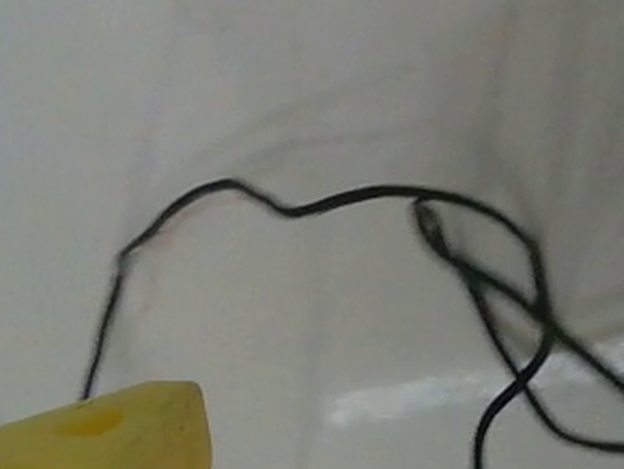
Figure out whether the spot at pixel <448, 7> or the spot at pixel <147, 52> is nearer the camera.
the spot at pixel <448, 7>
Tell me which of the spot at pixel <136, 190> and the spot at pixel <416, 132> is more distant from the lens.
the spot at pixel <136, 190>
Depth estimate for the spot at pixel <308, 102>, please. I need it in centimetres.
13.2 cm
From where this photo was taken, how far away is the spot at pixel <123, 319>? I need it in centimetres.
16.9 cm
